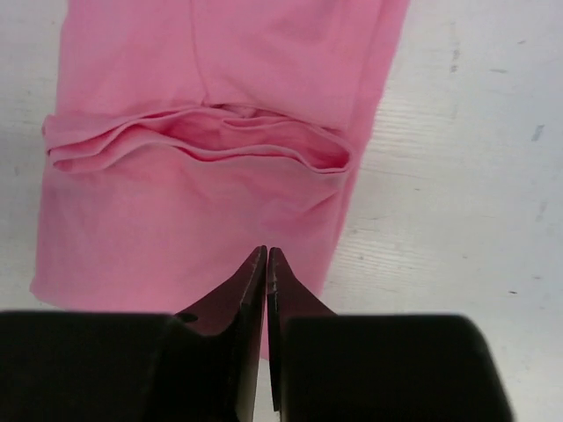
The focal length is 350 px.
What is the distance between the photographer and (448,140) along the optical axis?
0.253 m

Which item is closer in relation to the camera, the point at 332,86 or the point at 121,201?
the point at 332,86

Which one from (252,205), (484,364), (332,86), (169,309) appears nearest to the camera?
(484,364)

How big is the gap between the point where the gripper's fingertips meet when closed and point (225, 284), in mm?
52

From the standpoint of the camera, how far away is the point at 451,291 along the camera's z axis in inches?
11.08

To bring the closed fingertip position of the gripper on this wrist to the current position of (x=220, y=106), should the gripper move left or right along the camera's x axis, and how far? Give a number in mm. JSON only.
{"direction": "left", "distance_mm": 39}

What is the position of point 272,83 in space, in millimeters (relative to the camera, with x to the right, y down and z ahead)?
(-7, -96, 248)

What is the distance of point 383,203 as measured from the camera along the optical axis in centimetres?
26.7

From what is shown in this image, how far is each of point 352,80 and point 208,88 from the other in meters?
0.104

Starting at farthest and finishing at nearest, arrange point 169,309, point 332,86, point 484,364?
1. point 169,309
2. point 332,86
3. point 484,364

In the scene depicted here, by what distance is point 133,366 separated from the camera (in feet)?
0.099

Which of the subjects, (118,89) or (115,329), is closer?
(115,329)

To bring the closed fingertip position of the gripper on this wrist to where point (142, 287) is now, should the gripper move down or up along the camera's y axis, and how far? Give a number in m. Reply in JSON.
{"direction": "down", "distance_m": 0.045}

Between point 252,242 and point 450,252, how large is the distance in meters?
0.158

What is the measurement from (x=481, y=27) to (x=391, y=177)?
11.7 cm

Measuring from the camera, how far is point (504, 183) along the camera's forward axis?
0.847 feet

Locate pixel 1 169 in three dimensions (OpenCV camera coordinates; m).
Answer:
(-0.229, -0.038, 0.278)

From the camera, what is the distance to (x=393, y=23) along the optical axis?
236 mm

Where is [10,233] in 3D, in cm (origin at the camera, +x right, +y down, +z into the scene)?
(-23.3, 1.5, 29.2)

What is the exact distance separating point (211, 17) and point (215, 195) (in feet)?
0.419

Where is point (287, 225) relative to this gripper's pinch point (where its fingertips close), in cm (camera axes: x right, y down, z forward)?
(1.1, -0.9, 12.0)

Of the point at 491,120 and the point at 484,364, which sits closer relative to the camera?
the point at 484,364

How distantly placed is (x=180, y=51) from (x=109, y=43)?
0.054 m

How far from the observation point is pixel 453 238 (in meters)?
0.271

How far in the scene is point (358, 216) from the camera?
0.271 m

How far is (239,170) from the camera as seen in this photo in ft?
0.828

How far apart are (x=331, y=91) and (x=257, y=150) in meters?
0.068
